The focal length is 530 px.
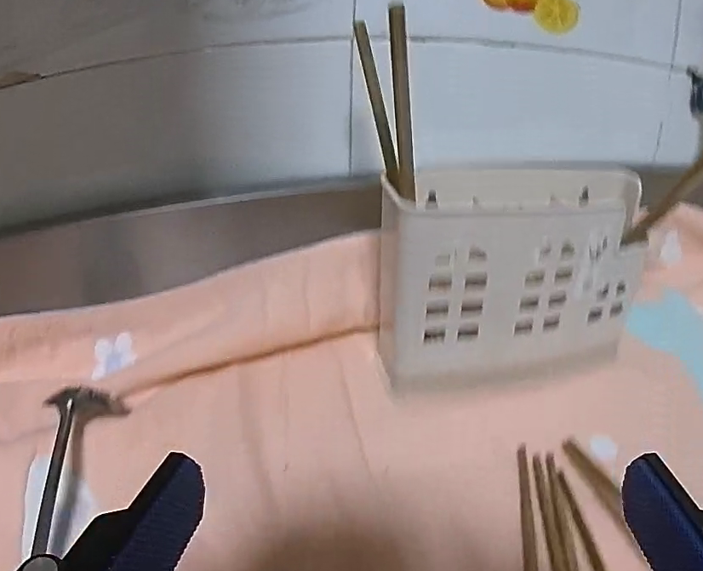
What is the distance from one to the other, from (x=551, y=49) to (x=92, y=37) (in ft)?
1.196

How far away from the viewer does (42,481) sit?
26.3cm

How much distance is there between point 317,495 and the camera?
0.925 feet

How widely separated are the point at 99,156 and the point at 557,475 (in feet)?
1.258

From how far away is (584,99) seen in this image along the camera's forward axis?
42.6 centimetres

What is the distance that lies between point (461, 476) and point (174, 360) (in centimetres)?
21.5

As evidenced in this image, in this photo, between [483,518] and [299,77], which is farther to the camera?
[299,77]

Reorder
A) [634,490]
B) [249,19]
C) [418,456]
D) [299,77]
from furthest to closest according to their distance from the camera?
[299,77] > [249,19] > [418,456] > [634,490]

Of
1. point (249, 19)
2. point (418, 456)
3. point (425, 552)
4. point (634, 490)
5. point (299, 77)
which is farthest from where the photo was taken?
point (299, 77)

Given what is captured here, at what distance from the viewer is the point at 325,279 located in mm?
391

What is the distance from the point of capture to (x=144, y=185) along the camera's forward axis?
37.1 centimetres

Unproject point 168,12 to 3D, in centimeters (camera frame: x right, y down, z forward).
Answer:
(-13.1, -18.9, 31.4)

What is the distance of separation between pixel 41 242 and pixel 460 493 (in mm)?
336

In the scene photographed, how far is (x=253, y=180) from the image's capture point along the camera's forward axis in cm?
39.3

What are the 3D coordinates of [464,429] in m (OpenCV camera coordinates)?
(0.072, 0.093, 0.325)

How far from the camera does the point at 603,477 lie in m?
0.279

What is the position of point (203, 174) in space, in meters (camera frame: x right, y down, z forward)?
(-0.113, -0.084, 0.381)

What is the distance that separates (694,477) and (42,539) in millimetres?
397

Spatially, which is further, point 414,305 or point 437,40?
point 437,40

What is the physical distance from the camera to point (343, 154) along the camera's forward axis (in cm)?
40.2

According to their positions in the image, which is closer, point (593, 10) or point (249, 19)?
point (249, 19)

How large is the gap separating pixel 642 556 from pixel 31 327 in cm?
44.9

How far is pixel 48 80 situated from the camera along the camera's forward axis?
31.1cm
